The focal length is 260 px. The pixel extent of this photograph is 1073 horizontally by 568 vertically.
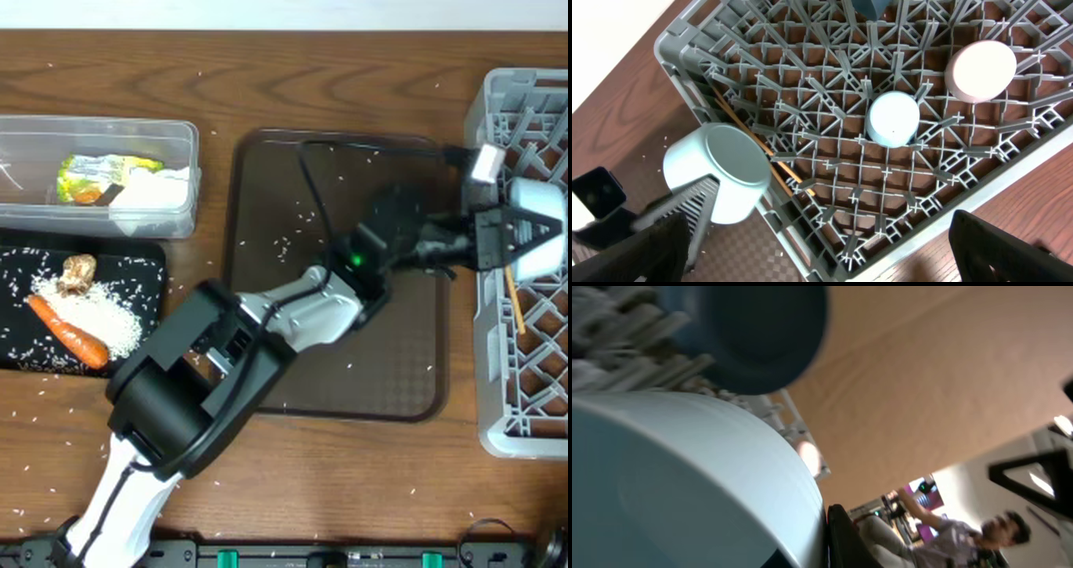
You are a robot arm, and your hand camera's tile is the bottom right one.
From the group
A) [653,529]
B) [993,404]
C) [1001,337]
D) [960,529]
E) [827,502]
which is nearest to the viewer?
[653,529]

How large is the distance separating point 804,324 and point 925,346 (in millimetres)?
414

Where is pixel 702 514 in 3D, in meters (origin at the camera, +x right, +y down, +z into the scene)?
(-0.046, 0.033, 0.095)

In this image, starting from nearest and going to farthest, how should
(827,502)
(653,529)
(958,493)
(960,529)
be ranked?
(653,529) → (827,502) → (960,529) → (958,493)

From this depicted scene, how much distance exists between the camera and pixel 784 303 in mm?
299

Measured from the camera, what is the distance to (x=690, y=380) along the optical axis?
1.051 ft

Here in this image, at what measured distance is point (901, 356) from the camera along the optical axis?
0.612 meters

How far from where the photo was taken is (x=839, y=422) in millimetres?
676

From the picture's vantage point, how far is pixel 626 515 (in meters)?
0.096

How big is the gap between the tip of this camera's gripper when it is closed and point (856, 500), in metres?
0.691

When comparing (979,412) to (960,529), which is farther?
(960,529)

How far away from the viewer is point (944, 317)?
57.7 centimetres

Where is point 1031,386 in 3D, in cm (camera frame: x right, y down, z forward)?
(50.9, -10.0, 61.7)

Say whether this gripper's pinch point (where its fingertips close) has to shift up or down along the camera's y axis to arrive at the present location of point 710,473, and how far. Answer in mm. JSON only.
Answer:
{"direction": "up", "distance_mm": 25}

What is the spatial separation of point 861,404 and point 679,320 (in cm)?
45.3

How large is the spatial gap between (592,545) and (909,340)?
0.631 meters

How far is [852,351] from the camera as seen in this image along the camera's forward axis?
61.5cm

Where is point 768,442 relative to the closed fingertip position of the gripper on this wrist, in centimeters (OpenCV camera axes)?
(-1.6, -2.9, -2.0)

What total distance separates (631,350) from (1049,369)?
2.712ft

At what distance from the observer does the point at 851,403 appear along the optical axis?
65.8 cm

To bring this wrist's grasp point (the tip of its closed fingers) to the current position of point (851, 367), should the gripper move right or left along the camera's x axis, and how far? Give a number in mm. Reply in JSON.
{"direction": "right", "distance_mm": 67}

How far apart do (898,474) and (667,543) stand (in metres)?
0.685

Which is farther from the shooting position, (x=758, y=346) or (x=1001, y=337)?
(x=1001, y=337)

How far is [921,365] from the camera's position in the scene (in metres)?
0.616

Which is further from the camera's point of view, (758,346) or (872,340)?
(872,340)

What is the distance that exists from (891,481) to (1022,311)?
51.4 cm

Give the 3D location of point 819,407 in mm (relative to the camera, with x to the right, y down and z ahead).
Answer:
(-14, -51, 666)
